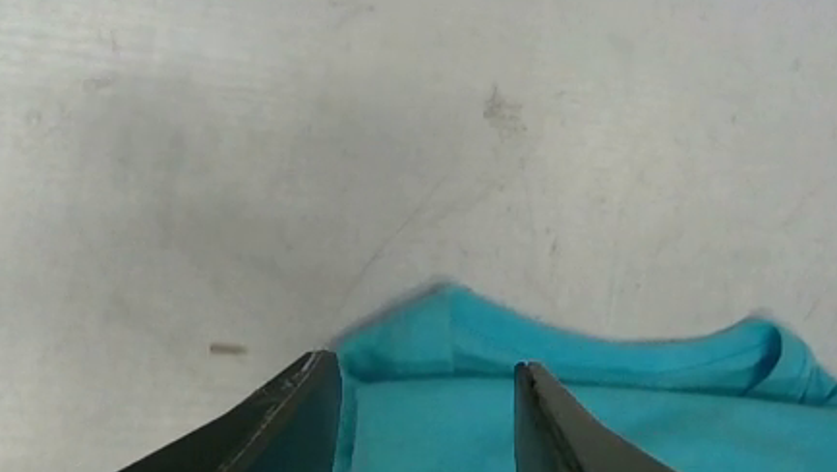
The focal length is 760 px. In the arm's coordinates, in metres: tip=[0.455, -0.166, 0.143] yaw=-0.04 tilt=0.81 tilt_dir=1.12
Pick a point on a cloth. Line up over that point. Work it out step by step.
Cloth: pixel (737, 407)
Where the gripper would land: (298, 285)
Error right in the image ≈ 0.174 m
Error up in the image ≈ -0.056 m
Image right, in the arm's axes = (cos(yaw), sin(yaw)) = (cos(-0.04), sin(-0.04)) = (0.999, -0.040)
Image up, in the arm's axes = (-sin(yaw), cos(yaw)) = (0.040, 0.999)
Move = error right × image right + error up × image up = 0.174 × (0.999, -0.040) + (-0.056) × (0.040, 0.999) = (0.172, -0.063) m
Target = tip + move = (0.455, -0.166) + (0.172, -0.063) = (0.627, -0.229) m
Length of the move = √(0.172² + (-0.063)²) = 0.183 m
Lined up to begin with (within 0.02 m)? 0.183 ≥ 0.02, so no
